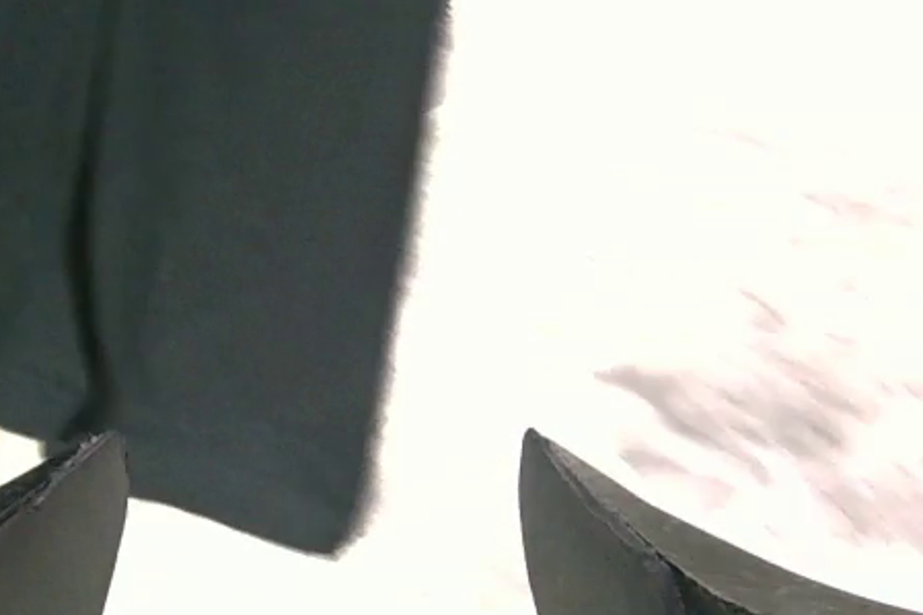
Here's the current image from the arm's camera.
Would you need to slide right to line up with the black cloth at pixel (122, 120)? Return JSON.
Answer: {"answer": false}
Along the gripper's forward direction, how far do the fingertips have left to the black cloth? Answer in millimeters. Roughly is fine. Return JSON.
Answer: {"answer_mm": 164}
